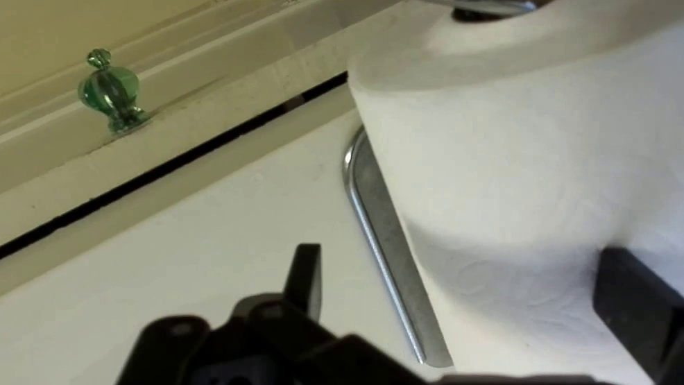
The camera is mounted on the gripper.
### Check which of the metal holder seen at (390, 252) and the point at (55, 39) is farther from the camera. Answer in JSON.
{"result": "point at (55, 39)"}

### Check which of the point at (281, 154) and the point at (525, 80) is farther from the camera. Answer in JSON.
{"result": "point at (281, 154)"}

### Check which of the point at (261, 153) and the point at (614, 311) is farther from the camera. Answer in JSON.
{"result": "point at (261, 153)"}

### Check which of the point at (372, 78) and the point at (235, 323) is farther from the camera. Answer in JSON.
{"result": "point at (372, 78)"}

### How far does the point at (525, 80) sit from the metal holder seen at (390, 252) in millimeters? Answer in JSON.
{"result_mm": 163}

